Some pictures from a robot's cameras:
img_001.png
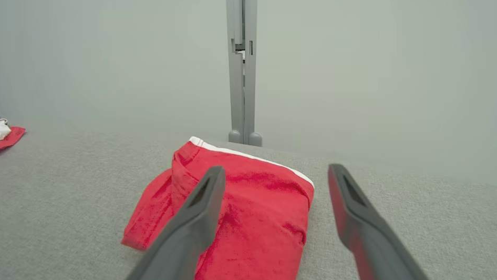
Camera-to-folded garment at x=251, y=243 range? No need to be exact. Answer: I'd estimate 217 millimetres.
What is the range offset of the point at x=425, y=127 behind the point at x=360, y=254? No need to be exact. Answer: Roughly 585 millimetres.
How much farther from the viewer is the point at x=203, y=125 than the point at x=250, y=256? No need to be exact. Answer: 641 millimetres more distance.
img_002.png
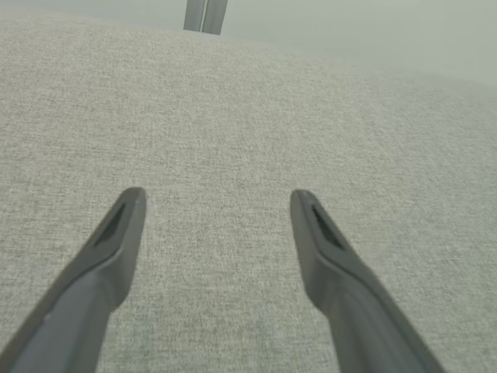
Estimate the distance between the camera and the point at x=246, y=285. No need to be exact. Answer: 162 millimetres or so.
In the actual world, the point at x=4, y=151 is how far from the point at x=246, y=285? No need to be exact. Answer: That's roughly 142 millimetres.
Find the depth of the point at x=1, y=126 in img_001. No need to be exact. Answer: About 501 millimetres from the camera.
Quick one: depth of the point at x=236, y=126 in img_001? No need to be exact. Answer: Roughly 821 millimetres from the viewpoint.
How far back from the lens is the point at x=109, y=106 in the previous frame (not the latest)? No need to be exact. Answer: Roughly 925 millimetres from the viewpoint.
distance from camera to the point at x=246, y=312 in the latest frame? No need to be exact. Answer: Maybe 154 millimetres.
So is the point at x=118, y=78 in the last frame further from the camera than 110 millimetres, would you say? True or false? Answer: true
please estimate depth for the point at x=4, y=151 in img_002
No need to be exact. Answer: Around 175 millimetres.
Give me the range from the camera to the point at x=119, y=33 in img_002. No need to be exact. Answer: Roughly 320 millimetres.
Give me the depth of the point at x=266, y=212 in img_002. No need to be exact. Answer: I'd estimate 195 millimetres.
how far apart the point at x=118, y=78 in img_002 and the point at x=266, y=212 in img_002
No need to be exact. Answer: approx 149 millimetres
